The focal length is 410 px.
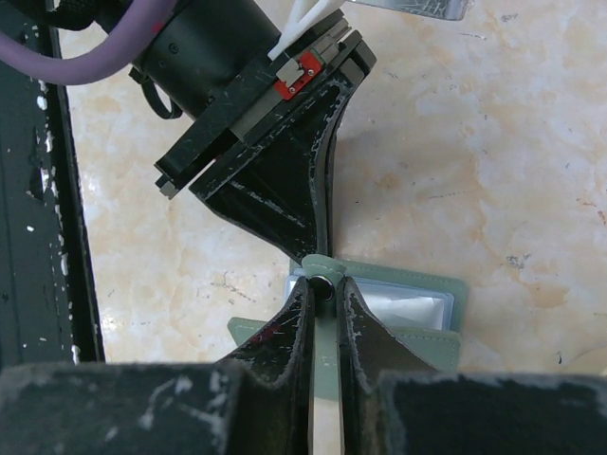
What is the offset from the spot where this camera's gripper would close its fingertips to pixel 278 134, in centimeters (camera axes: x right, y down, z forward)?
(-2.0, -6.1, 2.8)

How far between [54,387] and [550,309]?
0.24m

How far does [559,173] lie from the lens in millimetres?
227

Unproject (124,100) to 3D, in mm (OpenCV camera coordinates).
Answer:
(-127, -92, 306)

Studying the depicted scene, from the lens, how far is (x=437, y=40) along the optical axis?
25.7cm

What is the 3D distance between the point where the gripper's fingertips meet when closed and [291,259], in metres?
0.09

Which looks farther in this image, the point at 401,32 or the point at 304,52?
the point at 401,32

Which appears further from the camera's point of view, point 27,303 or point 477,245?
point 27,303

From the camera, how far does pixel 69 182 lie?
1.007ft

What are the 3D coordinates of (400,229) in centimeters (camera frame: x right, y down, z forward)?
(5.9, 0.1, 24.4)

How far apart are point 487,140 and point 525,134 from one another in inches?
0.91

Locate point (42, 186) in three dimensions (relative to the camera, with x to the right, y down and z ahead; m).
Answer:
(-0.186, -0.029, 0.310)

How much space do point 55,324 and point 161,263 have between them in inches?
3.35

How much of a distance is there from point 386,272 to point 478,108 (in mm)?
116

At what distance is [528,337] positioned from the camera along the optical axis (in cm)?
21.7

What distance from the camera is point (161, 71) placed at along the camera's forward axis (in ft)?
0.56

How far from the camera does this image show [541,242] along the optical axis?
0.22 m

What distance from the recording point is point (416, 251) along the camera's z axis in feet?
0.79

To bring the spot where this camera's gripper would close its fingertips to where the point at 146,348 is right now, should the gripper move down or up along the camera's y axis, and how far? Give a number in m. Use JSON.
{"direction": "down", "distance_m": 0.056}

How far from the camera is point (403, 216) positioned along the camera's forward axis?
0.804ft

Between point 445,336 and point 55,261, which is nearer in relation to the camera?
point 445,336

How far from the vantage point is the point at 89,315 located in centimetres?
28.7

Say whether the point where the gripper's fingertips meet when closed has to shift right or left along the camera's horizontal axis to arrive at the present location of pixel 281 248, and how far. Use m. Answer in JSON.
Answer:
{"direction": "left", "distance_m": 0.022}

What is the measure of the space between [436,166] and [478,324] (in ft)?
0.32

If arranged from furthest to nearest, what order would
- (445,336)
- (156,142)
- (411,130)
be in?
(156,142) → (411,130) → (445,336)

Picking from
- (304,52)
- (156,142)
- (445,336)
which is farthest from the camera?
(156,142)

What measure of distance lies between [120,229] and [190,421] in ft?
0.93
